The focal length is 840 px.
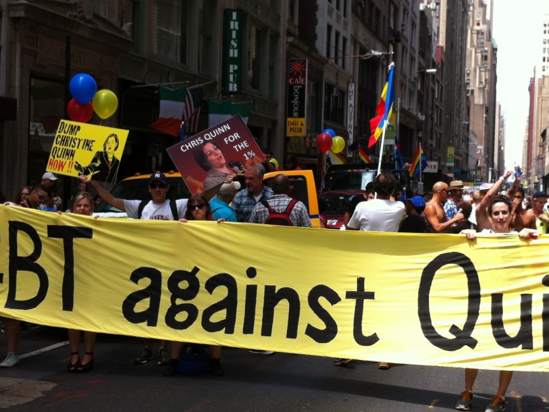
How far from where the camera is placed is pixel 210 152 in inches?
421

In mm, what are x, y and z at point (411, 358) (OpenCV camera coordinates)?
(1103, 1226, 6735)

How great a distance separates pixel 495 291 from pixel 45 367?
420 cm

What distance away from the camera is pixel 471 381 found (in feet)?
22.1

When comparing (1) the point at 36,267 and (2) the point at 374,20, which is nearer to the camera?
(1) the point at 36,267

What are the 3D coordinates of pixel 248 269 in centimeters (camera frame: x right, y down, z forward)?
(-22, 55, 734)

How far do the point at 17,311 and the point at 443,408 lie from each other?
153 inches

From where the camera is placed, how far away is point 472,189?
16786 mm

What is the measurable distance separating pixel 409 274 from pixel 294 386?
1502 millimetres

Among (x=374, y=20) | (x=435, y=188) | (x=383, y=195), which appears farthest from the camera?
(x=374, y=20)

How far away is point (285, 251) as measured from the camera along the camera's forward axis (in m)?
7.27

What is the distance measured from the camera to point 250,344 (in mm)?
7222

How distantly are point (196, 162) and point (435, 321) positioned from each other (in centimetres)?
486

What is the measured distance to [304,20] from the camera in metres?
41.6

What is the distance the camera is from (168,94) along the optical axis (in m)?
21.5

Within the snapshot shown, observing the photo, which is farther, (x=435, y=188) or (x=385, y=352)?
(x=435, y=188)

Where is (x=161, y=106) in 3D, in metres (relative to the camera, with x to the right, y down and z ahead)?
(-2.82, -2.50, 21.34)

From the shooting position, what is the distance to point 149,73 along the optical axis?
23256 millimetres

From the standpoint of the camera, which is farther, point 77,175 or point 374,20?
point 374,20

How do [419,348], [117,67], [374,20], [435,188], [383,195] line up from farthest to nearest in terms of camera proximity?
[374,20] > [117,67] > [435,188] > [383,195] > [419,348]

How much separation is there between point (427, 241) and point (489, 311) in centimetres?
75

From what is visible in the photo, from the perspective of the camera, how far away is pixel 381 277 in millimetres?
6982

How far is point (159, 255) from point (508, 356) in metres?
3.13
